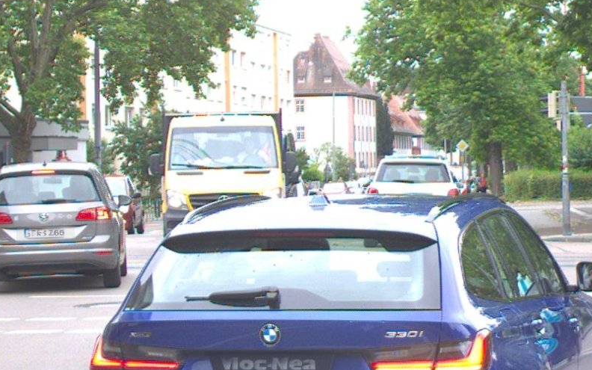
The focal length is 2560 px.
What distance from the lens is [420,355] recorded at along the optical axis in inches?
371

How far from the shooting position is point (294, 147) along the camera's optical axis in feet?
142

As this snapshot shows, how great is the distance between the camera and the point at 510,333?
982cm

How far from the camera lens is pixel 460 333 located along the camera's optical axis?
375 inches

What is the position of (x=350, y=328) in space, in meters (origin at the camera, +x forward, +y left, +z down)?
(9.44, -0.20, 0.53)

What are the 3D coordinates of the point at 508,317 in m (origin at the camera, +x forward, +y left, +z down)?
(9.91, -0.83, 0.51)

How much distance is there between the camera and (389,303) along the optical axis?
31.3ft

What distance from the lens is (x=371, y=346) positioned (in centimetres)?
947

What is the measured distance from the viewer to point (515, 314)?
9643 mm

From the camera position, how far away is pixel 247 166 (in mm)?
41035

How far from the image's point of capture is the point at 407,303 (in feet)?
31.3
